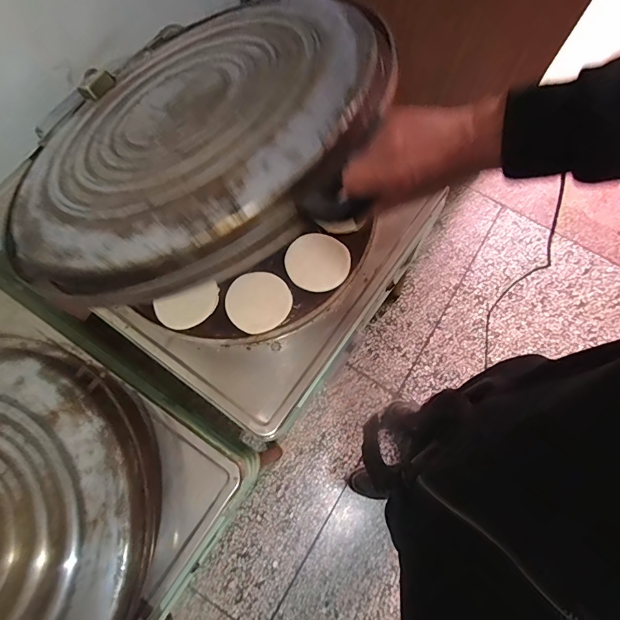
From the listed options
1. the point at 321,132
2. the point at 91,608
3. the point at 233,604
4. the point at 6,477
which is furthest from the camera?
the point at 233,604

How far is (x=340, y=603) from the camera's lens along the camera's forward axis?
1.224 metres

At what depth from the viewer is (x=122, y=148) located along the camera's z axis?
57.0 cm

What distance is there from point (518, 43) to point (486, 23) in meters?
0.112

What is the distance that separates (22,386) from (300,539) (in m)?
0.995

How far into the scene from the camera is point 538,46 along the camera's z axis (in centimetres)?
100.6

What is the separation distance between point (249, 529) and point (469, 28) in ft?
5.150

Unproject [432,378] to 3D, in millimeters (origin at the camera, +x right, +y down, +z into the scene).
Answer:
(439, 246, 1390)

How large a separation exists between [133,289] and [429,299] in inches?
47.75

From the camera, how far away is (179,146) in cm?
51.1

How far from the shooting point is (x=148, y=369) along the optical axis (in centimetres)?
86.2

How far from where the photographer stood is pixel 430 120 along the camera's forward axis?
1.200 feet

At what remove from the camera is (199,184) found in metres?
0.448

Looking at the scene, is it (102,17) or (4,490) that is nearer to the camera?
(4,490)

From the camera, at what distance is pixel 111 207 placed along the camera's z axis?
495 millimetres

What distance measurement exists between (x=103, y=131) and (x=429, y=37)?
0.813 m

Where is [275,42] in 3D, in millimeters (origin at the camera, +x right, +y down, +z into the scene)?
(-50, -385, 571)

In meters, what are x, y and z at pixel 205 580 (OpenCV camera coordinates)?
(-0.335, 0.868, 1.254)

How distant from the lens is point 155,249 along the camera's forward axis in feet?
1.402

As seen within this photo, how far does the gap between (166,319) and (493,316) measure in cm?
119.2

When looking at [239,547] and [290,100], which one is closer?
[290,100]

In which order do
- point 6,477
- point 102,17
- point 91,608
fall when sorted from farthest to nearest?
1. point 102,17
2. point 6,477
3. point 91,608

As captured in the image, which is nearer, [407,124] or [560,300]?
[407,124]
